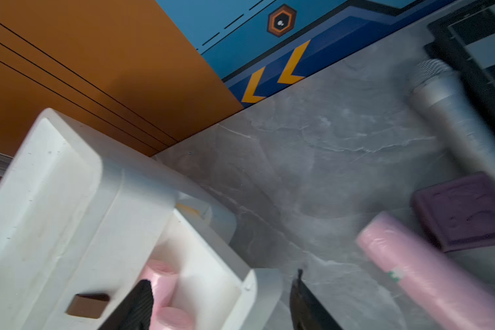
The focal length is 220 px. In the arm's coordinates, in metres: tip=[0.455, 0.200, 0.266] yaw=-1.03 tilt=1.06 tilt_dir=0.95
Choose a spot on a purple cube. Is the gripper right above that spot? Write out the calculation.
Purple cube: at (466, 214)
Spot straight below the gripper: (334, 289)
Gap right in the picture ≈ 0.132 m
Gap up in the picture ≈ 0.059 m
Picture right, in the arm's axes = (cos(yaw), sin(yaw)) = (cos(-1.03), sin(-1.03)) = (0.515, -0.857)
Picture up, in the arm's axes = (-sin(yaw), cos(yaw)) = (0.857, 0.515)
Move = gap right · picture right + gap up · picture up = 0.132 · (0.515, -0.857) + 0.059 · (0.857, 0.515) = (0.119, -0.083) m
Target = tip + move = (0.455, 0.200) + (0.119, -0.083) = (0.574, 0.117) m
Length of the move = √(0.119² + (-0.083)²) = 0.145 m
Lined up (within 0.02 m)? 0.145 ≥ 0.02, so no
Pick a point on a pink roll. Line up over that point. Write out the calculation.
Pink roll: at (479, 320)
Spot straight below the gripper: (334, 289)
Gap right in the picture ≈ 0.114 m
Gap up in the picture ≈ -0.020 m
Picture right, in the arm's axes = (cos(yaw), sin(yaw)) = (cos(-1.03), sin(-1.03)) = (0.515, -0.857)
Picture up, in the arm's axes = (-sin(yaw), cos(yaw)) = (0.857, 0.515)
Move = gap right · picture right + gap up · picture up = 0.114 · (0.515, -0.857) + (-0.020) · (0.857, 0.515) = (0.042, -0.108) m
Target = tip + move = (0.455, 0.200) + (0.042, -0.108) = (0.497, 0.092) m
Length of the move = √(0.042² + (-0.108)²) = 0.116 m
Lined up already (within 0.02 m)? 0.116 ≥ 0.02, so no
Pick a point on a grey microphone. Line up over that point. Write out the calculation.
Grey microphone: at (438, 98)
Spot straight below the gripper: (334, 289)
Gap right in the picture ≈ 0.155 m
Gap up in the picture ≈ 0.184 m
Picture right, in the arm's axes = (cos(yaw), sin(yaw)) = (cos(-1.03), sin(-1.03)) = (0.515, -0.857)
Picture up, in the arm's axes = (-sin(yaw), cos(yaw)) = (0.857, 0.515)
Move = gap right · picture right + gap up · picture up = 0.155 · (0.515, -0.857) + 0.184 · (0.857, 0.515) = (0.238, -0.038) m
Target = tip + move = (0.455, 0.200) + (0.238, -0.038) = (0.693, 0.162) m
Length of the move = √(0.238² + (-0.038)²) = 0.241 m
Lined up already (within 0.02 m)? 0.241 ≥ 0.02, so no
